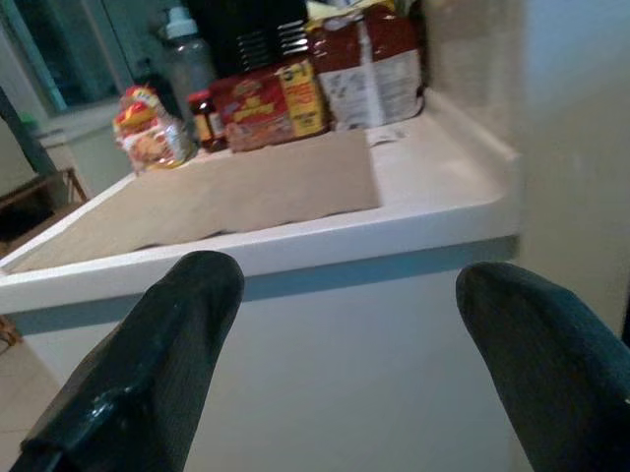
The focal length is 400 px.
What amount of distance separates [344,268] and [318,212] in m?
0.057

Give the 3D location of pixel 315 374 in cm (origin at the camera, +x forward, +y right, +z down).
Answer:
(43.5, -0.1, 15.0)

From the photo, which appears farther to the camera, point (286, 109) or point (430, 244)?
point (286, 109)

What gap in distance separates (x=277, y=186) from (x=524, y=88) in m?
0.282

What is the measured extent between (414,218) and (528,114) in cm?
10.8

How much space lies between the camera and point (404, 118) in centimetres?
60.4

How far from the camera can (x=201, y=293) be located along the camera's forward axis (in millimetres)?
77

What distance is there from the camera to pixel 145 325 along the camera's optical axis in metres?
0.066

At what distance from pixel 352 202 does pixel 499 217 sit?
128mm

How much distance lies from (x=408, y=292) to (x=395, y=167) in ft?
0.467

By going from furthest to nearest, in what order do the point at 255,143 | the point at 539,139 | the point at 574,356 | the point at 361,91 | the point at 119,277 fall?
the point at 255,143 → the point at 361,91 → the point at 119,277 → the point at 539,139 → the point at 574,356

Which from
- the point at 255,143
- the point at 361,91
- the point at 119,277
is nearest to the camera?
the point at 119,277

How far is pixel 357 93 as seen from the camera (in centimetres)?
59.6

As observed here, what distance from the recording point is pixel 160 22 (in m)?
0.720

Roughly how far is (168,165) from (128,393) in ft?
2.305

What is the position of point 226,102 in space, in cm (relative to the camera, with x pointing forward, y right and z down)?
(65.2, -14.7, -21.9)

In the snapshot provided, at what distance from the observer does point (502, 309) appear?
0.082 m

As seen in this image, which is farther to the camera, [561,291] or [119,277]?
[119,277]

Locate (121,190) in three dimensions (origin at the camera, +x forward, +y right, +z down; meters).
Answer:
(0.649, -0.318, -0.076)

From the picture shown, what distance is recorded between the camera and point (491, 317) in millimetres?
87

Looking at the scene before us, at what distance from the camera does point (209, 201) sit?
0.489 metres

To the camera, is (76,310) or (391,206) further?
(76,310)

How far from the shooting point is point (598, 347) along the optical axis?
0.061m
